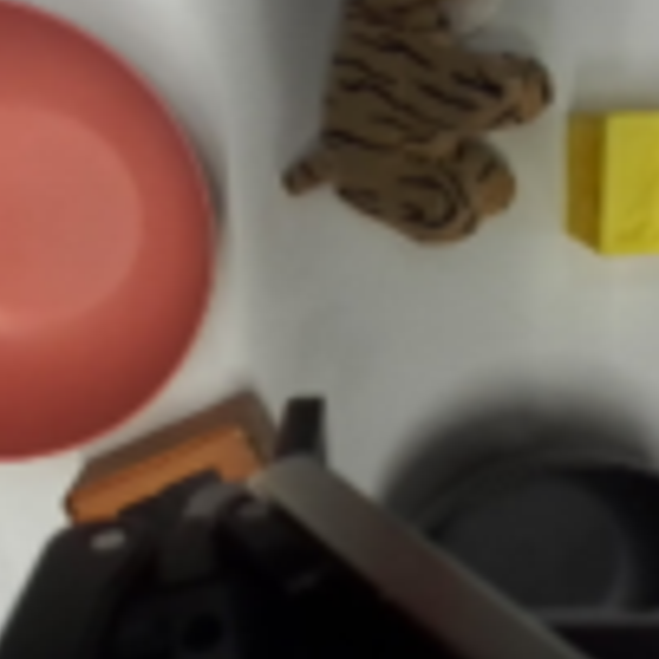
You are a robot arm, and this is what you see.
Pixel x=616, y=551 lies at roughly 39.9 centimetres from the camera.
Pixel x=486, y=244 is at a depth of 36.1 centimetres.
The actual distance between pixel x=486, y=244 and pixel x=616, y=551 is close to 17.5 centimetres.
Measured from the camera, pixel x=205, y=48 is 33.7 centimetres away.
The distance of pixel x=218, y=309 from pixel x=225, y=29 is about 12.3 centimetres.
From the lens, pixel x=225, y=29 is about 33.5 centimetres away.
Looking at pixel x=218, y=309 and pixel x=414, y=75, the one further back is pixel x=218, y=309.
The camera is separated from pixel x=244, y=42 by 33.6 centimetres.
